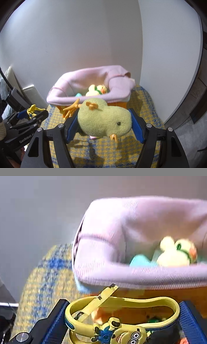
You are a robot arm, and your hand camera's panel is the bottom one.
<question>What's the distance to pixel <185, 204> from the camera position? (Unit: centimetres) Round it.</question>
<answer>about 31 cm</answer>
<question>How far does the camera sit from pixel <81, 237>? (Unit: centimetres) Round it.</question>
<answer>about 26 cm</answer>
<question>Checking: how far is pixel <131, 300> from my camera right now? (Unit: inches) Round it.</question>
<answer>about 5 in</answer>
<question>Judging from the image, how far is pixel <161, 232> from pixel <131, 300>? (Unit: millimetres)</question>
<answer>about 258 mm</answer>
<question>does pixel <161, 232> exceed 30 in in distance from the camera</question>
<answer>no</answer>
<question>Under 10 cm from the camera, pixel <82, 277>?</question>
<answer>no</answer>
